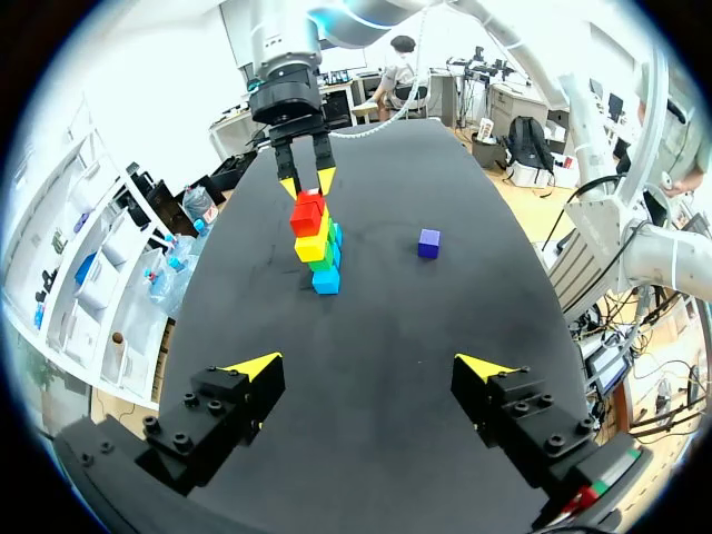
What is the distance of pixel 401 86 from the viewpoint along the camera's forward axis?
1578 millimetres

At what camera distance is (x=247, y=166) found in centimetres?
207.1

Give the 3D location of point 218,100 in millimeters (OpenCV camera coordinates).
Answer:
(-1975, -2287, 2015)

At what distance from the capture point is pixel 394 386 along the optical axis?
25.2cm

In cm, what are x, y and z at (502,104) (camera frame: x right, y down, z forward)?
(114.2, -141.5, 134.2)

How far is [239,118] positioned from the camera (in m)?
1.94

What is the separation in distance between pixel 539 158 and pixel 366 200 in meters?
1.82

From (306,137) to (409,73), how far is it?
5.028 ft

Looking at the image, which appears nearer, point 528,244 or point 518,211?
point 528,244

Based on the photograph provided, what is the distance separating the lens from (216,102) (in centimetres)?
199.8

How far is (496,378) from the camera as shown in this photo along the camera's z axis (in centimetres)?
7.0

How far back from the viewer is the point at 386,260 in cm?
36.1

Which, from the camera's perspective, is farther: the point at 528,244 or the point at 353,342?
the point at 528,244

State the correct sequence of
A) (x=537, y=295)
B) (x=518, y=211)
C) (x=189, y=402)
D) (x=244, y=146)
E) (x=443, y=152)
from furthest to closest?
(x=244, y=146), (x=518, y=211), (x=443, y=152), (x=537, y=295), (x=189, y=402)

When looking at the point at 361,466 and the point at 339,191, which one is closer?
the point at 361,466

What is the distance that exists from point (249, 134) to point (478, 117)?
3.07 m

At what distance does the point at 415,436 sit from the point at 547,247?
1048 mm

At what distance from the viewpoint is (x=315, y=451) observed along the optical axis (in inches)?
8.42

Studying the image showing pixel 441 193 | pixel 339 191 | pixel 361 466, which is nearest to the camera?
pixel 361 466

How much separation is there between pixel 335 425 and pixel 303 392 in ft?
0.20

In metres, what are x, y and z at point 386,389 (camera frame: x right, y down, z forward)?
(0.023, 0.139, 0.251)

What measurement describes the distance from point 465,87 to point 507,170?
1.21 meters

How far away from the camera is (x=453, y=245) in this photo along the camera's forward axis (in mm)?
361
